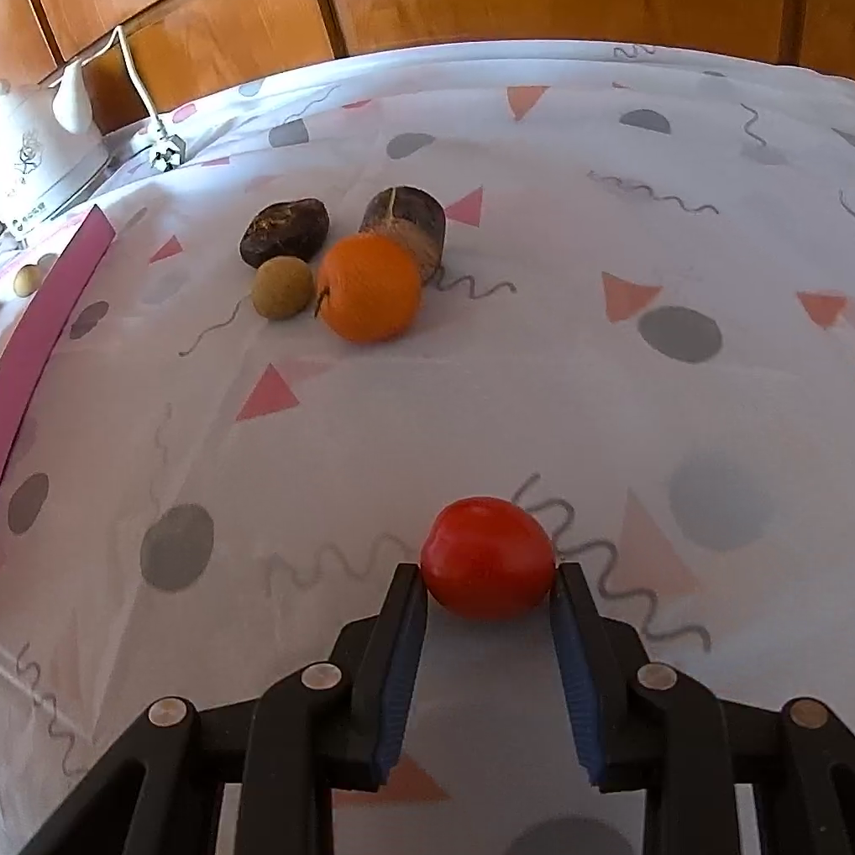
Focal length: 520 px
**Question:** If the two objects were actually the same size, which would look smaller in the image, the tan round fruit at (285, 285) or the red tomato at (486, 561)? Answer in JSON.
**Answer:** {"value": "the tan round fruit"}

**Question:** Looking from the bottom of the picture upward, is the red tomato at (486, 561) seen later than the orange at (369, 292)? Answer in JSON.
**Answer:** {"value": "no"}

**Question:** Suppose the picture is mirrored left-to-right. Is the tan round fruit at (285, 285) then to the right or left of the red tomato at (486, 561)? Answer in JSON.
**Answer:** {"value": "right"}

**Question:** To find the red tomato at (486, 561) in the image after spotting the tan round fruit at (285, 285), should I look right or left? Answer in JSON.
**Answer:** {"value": "right"}

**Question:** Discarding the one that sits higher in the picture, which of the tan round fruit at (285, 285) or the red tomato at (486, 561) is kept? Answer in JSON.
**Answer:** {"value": "the red tomato"}

